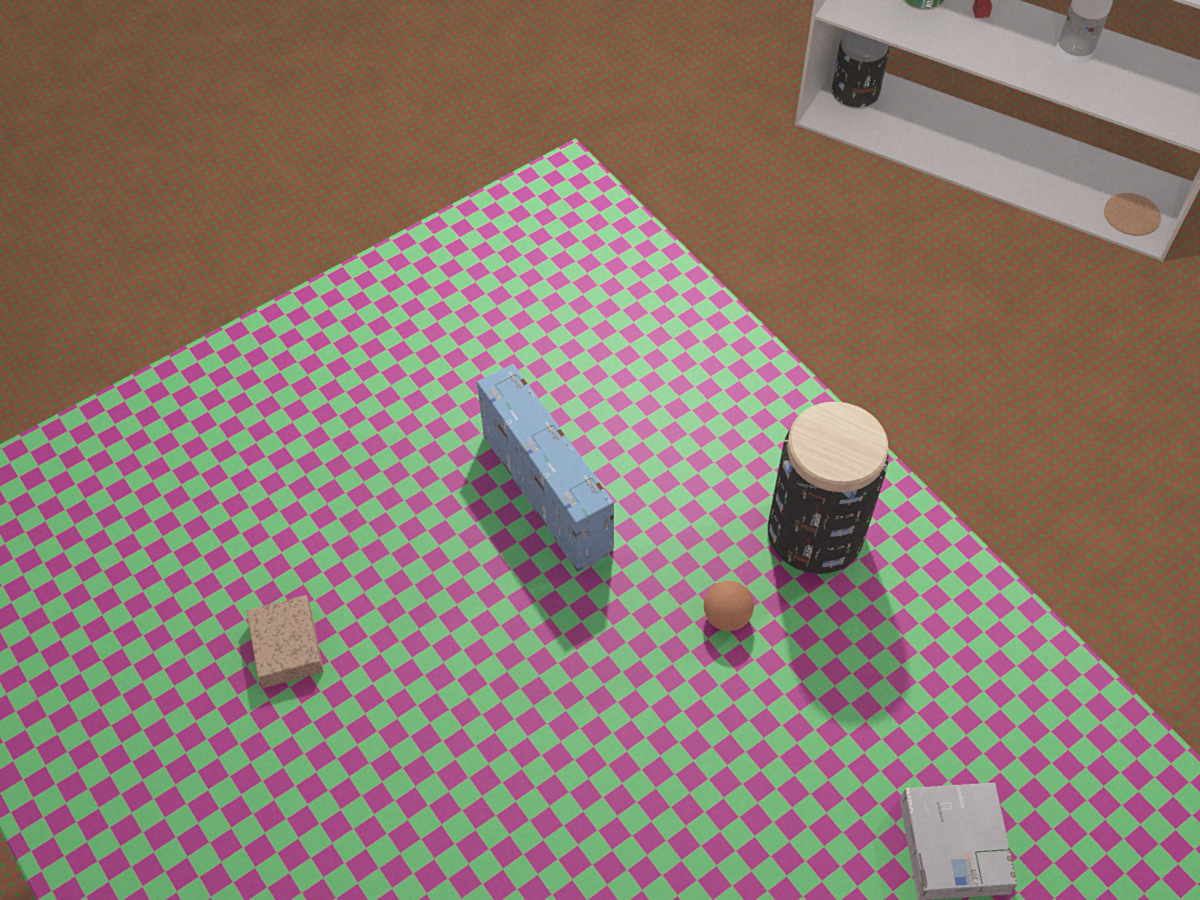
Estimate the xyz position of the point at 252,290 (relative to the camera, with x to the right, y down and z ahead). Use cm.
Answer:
(-56.8, -26.1, 231.0)

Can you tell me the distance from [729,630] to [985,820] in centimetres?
25.3

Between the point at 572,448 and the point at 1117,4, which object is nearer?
the point at 572,448

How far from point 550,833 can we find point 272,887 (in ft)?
0.718

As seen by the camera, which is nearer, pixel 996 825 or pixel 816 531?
pixel 996 825

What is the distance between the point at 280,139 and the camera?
249.4 cm

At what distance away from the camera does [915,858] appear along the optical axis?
1.089 meters

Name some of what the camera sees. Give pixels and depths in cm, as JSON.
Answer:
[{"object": "box", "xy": [284, 641], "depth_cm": 118.4}]

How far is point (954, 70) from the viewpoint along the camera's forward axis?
258.3 centimetres

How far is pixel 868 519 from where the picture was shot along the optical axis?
118.7cm

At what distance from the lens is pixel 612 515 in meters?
1.196

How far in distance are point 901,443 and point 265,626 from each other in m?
1.218

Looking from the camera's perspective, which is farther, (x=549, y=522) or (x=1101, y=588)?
(x=1101, y=588)

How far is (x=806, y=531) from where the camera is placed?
1181mm

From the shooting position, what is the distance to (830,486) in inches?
44.09

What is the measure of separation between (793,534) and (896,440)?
0.997 metres

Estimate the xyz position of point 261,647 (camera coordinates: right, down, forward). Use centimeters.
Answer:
(-28.3, 16.5, 118.1)

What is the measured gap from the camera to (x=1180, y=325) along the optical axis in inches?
89.18
